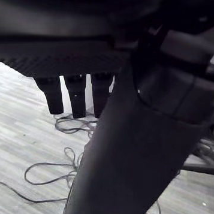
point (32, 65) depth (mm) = 71
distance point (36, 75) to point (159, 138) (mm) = 60
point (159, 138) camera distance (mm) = 61
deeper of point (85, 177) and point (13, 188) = point (13, 188)
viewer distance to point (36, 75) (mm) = 83
